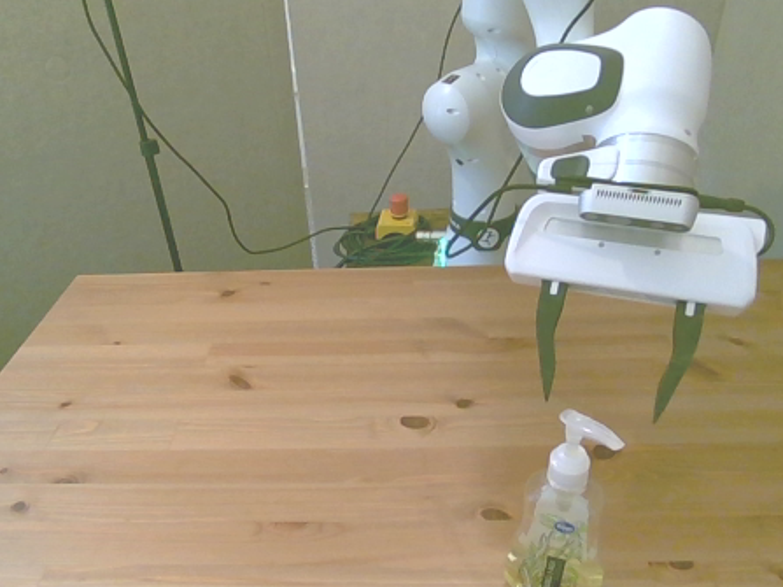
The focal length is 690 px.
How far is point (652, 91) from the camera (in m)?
0.563
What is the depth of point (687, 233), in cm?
55.8
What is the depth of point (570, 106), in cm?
58.3
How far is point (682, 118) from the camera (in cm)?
56.1
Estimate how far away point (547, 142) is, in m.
0.623
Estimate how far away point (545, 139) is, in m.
0.617
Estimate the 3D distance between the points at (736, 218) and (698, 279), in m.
0.059
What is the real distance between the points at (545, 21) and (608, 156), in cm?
24.9
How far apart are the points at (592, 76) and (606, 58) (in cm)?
1.9
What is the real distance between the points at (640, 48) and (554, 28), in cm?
17.7
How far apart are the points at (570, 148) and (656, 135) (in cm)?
9.2
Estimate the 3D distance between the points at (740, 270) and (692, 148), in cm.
10.7
